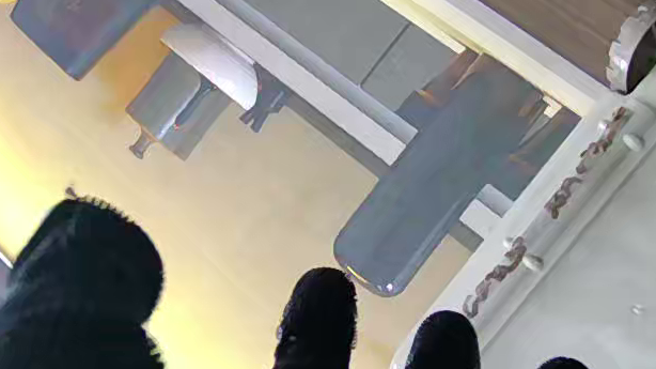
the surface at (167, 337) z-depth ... 0.63 m.
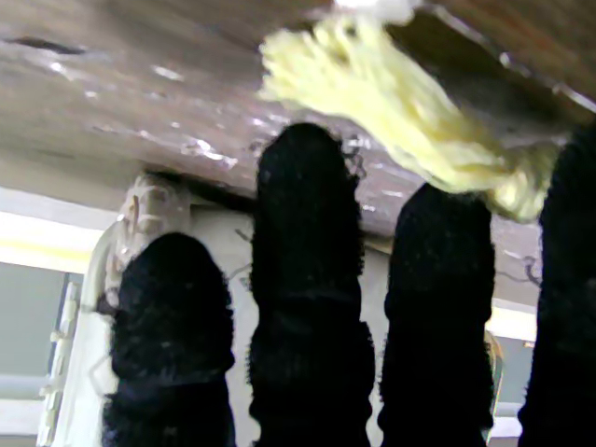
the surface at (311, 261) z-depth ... 0.10 m.
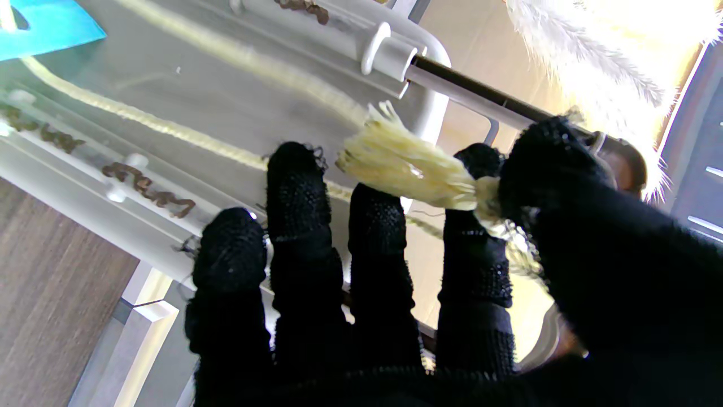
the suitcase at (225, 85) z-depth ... 0.15 m.
